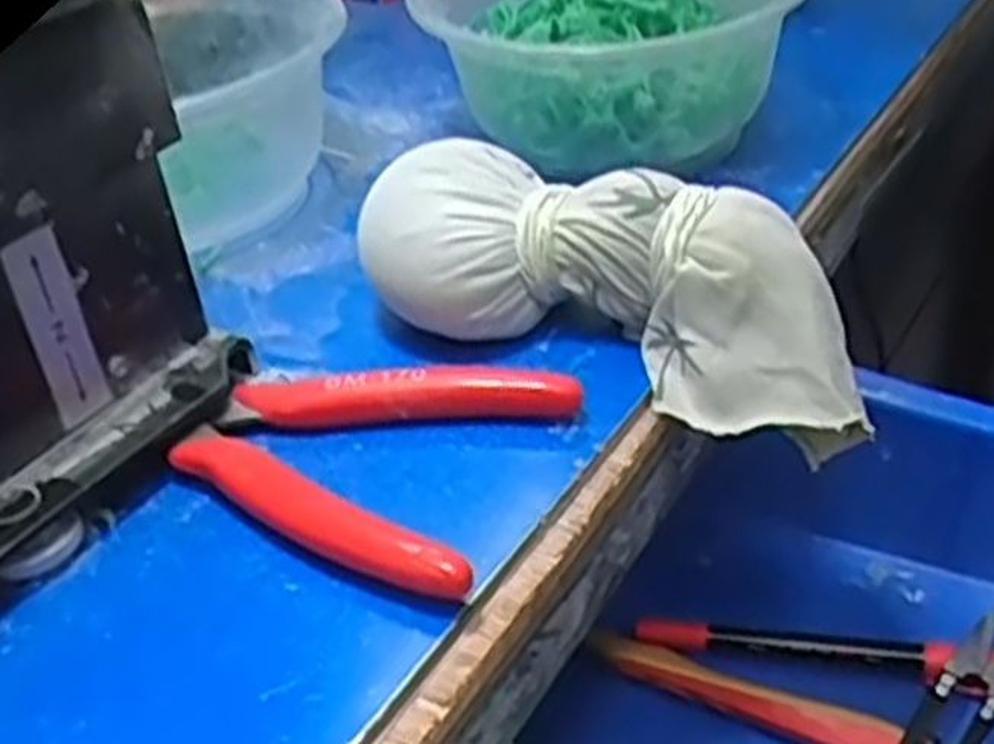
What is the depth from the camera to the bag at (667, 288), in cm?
32.9
